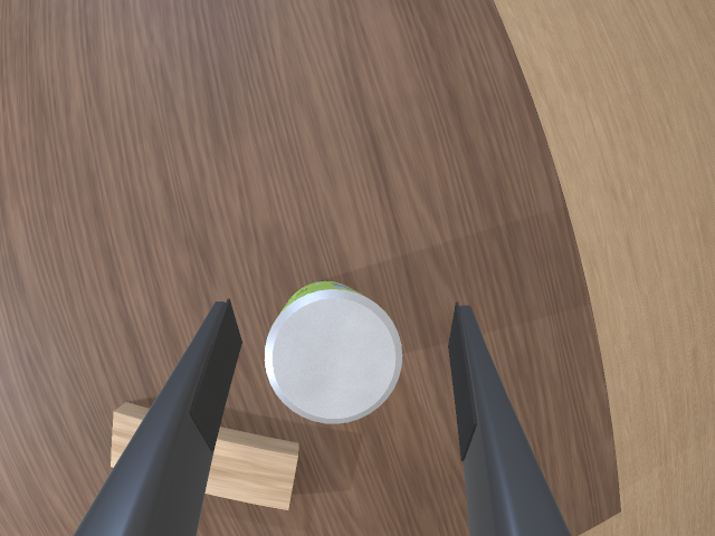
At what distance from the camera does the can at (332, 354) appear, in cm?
21 cm
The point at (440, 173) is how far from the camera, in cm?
34 cm
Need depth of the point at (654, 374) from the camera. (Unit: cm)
107 cm
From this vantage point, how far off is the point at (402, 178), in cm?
33 cm
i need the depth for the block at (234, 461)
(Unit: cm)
30 cm
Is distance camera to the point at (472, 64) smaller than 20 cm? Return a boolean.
false
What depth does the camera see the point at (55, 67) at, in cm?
31 cm
